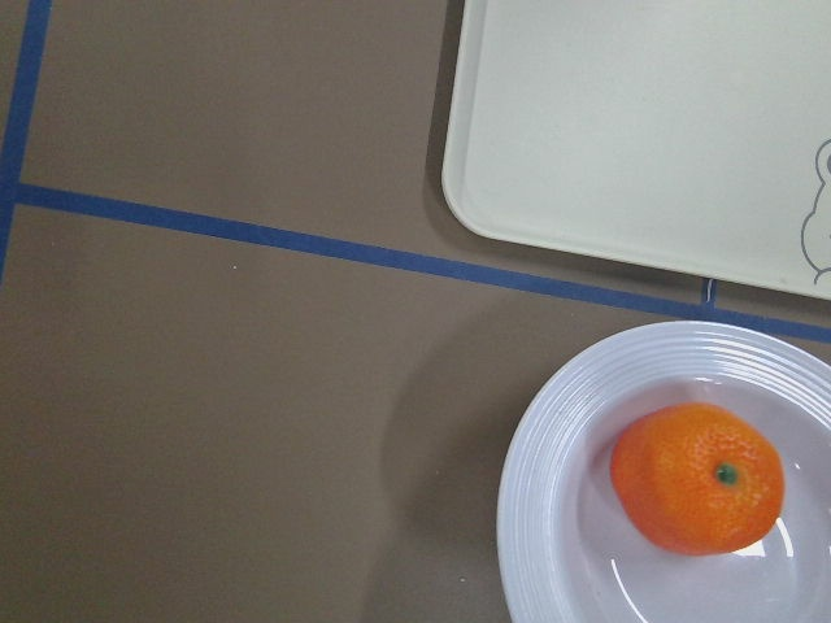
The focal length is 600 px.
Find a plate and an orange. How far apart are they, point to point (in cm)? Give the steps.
Plate: at (575, 563), depth ≈ 30.9 cm
Orange: at (696, 474), depth ≈ 28.1 cm
Offset in the image plane ≈ 7.2 cm
Depth offset = 30.9 - 28.1 = 2.8 cm
Total distance = √(offset in the image plane² + depth offset²) = √(7.2² + 2.8²) = 7.7 cm
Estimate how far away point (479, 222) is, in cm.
34.0
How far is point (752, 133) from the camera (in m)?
0.38
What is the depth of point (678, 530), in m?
0.29
